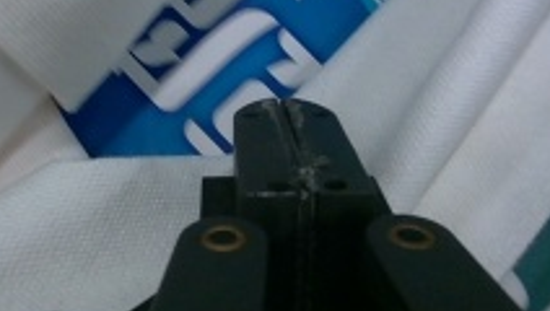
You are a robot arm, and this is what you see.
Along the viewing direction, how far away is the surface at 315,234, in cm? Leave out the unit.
7.8
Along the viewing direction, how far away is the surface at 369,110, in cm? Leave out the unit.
10.4
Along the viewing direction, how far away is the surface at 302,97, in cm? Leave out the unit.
11.9
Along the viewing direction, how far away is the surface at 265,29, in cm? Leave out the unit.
12.9
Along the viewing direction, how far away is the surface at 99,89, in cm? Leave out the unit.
12.5
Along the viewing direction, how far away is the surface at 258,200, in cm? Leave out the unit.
7.8
